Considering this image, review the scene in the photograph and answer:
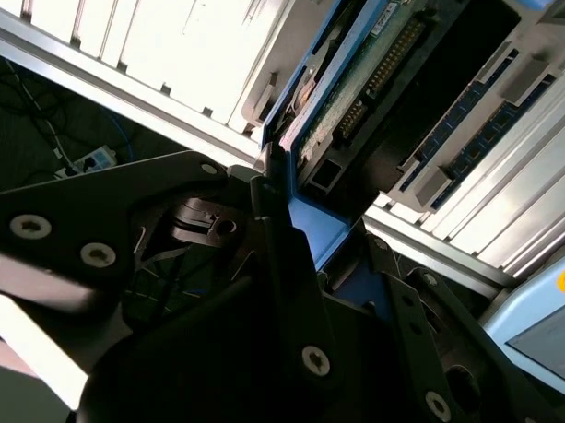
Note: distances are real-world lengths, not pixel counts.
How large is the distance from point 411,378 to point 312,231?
6.5 centimetres

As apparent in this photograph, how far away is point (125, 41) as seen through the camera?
0.972ft

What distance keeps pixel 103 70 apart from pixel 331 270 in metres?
0.283

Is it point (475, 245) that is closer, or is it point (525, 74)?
point (525, 74)

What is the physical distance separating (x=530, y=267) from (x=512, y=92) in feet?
0.715

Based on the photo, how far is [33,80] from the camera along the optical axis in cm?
112.8

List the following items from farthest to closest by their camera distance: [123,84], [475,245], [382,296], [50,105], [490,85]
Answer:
[50,105], [475,245], [123,84], [490,85], [382,296]

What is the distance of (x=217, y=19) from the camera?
0.287 meters

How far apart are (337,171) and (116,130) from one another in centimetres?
126.6

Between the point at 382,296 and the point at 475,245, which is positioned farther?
the point at 475,245

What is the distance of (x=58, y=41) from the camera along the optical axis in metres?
0.295

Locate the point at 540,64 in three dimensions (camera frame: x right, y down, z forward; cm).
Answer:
(19.8, -11.3, 27.7)

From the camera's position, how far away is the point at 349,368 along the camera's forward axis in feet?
0.248

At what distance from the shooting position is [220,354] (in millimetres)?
66

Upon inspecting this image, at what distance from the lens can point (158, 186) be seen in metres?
0.092

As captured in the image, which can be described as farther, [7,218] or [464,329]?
[464,329]

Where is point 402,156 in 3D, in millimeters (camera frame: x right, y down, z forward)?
(38, -18, 117)

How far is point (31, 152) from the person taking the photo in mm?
1250

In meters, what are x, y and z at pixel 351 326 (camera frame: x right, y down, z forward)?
(0.016, 0.027, 0.086)

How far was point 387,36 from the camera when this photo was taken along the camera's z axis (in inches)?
4.38

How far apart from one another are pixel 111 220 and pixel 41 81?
4.414 ft

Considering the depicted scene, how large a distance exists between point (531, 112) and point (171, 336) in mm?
368

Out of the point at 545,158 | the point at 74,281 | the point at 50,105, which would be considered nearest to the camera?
the point at 74,281
